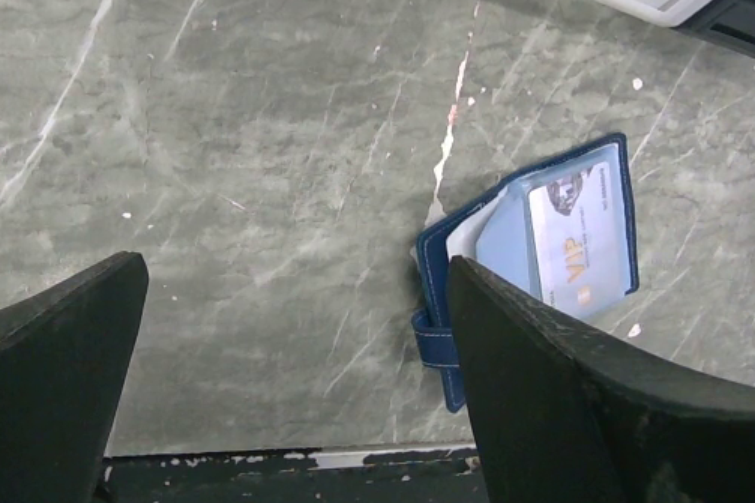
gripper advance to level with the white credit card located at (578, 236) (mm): 112
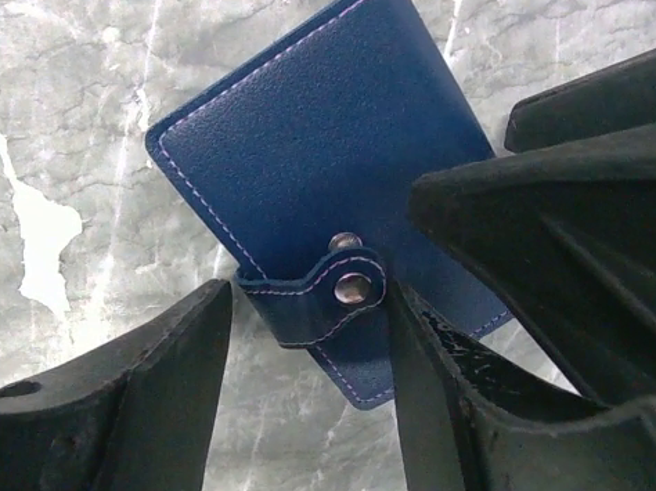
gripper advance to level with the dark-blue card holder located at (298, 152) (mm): 19
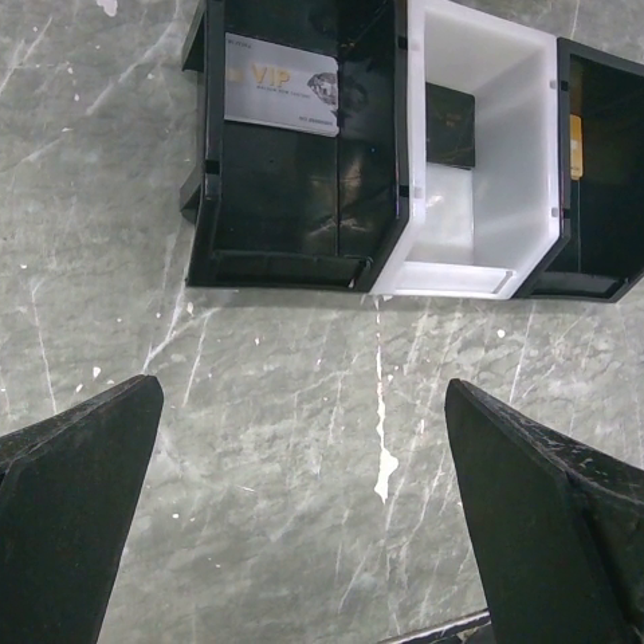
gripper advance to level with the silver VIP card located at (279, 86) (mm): 269
